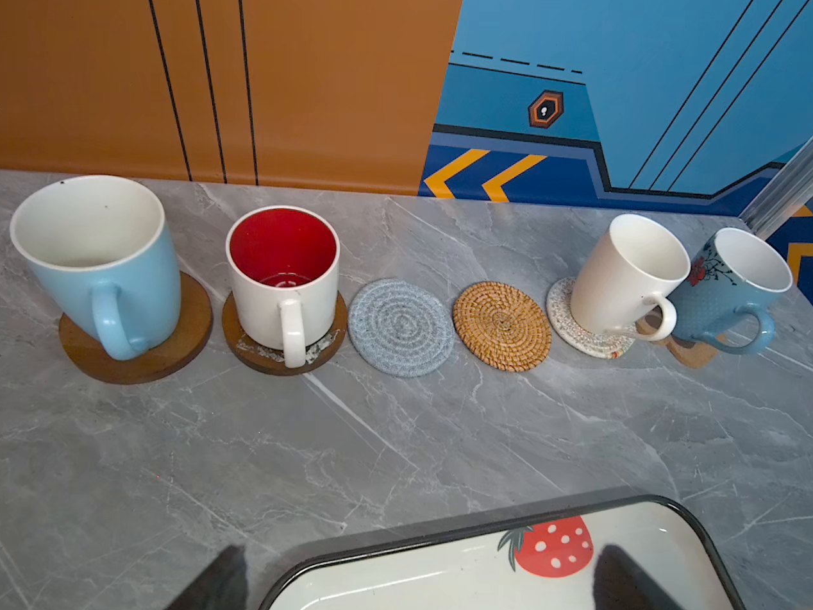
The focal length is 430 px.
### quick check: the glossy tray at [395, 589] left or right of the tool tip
left

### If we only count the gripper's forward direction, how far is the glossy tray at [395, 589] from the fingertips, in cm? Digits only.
12.8

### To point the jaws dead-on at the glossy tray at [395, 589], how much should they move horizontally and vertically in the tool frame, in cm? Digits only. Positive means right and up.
-1.6, -19.6

